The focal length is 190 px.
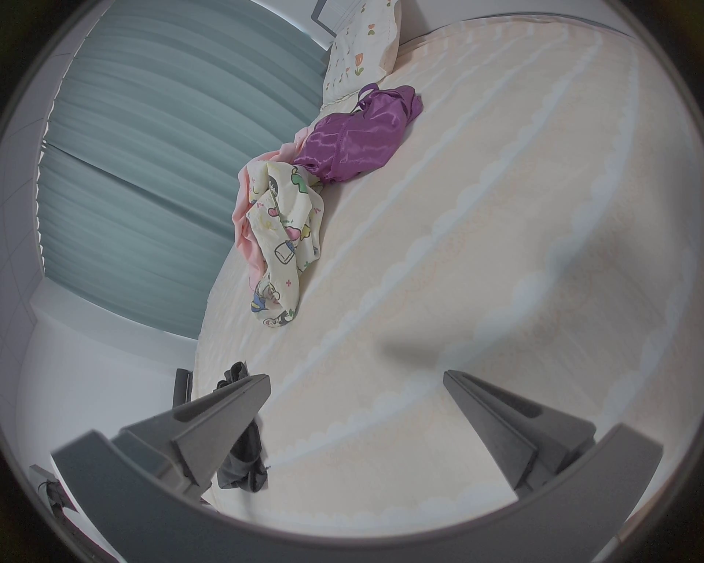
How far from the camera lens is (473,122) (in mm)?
137

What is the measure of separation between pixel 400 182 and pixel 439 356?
17.2 centimetres

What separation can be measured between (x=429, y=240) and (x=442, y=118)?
0.579ft

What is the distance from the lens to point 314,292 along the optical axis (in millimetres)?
227

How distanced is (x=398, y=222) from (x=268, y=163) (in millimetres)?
186

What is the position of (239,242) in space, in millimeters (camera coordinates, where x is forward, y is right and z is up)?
(274, -178, 64)

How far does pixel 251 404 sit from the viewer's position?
0.071 meters

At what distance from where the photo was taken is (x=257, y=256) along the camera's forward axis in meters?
0.288

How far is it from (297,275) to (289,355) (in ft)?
0.331

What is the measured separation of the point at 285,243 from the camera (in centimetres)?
22.5

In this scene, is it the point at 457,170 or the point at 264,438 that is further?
the point at 264,438

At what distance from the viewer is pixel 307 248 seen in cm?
24.3

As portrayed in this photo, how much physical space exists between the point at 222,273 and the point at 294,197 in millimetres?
1138

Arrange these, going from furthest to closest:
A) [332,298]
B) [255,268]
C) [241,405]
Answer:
[255,268] > [332,298] > [241,405]

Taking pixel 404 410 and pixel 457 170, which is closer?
pixel 404 410

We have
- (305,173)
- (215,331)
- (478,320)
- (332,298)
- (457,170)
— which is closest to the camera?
(478,320)

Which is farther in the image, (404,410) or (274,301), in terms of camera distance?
(274,301)

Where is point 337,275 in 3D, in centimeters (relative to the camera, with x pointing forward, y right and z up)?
(20.7, -1.5, 0.7)

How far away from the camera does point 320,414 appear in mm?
154

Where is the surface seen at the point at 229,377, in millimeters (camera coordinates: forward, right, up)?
(306, -236, -183)

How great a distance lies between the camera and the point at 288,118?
105.4cm

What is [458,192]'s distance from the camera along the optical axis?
132 millimetres

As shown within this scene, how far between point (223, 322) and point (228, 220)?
3.920 ft
